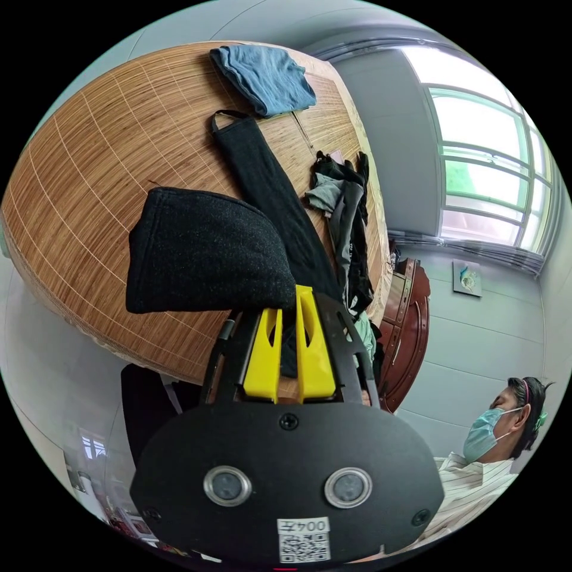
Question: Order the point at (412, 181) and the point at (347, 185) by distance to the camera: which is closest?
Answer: The point at (347, 185)

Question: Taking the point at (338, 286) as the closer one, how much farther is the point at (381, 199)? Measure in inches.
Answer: Roughly 19.3 in

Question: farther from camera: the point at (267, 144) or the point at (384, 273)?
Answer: The point at (384, 273)

